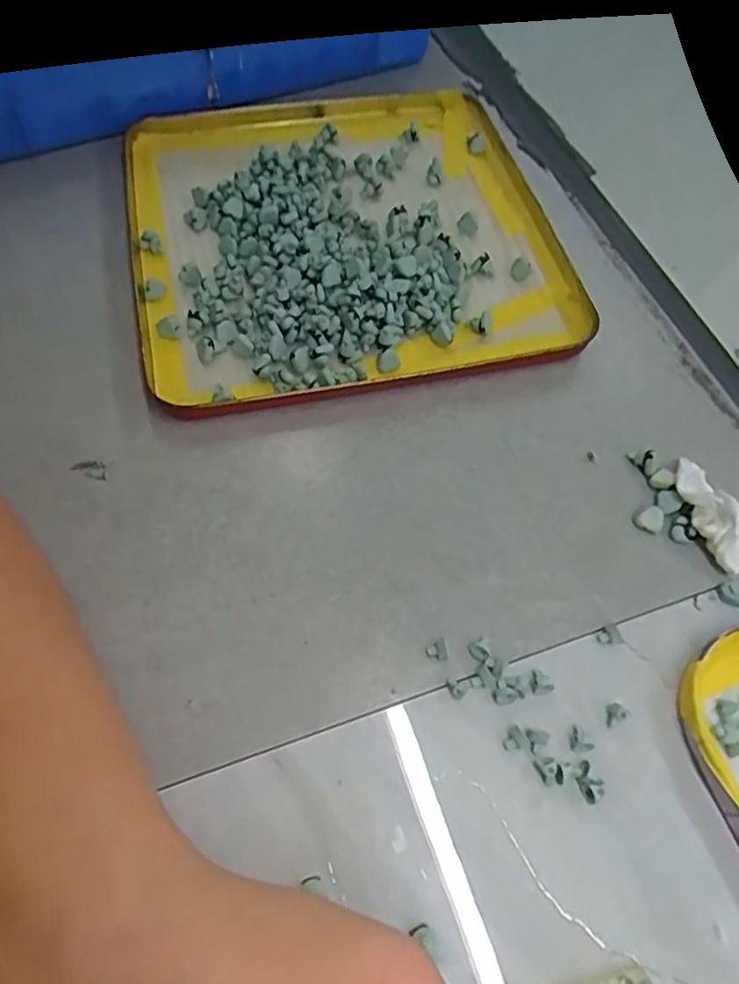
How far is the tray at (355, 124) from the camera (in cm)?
38.4
